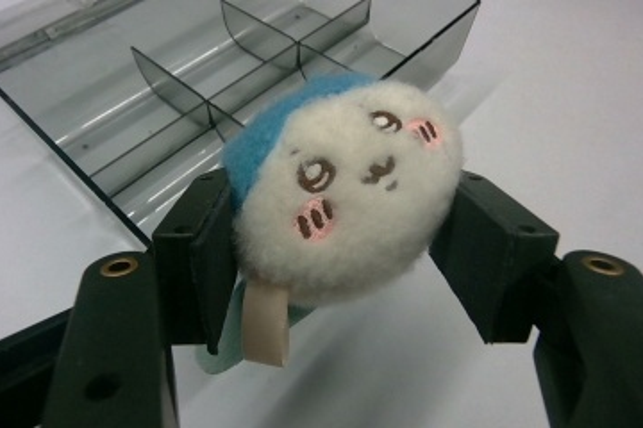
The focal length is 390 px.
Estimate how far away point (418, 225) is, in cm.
7.7
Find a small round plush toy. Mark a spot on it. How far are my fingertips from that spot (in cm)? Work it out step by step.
Where the fingertips would meet: pixel (346, 236), depth ≈ 11.2 cm
Small round plush toy: pixel (343, 182), depth ≈ 7.4 cm
Ahead = object depth - fingertip depth = 7.4 - 11.2 = -3.8 cm
Right of the fingertips ≈ -0.4 cm
Down from the fingertips ≈ -1.3 cm
Total distance = sqrt(ahead^2 + right^2 + down^2) = sqrt((-3.8)^2 + (-0.4)^2 + (-1.3)^2) = 4.0 cm
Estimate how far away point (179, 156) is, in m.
0.18
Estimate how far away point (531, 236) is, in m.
0.07
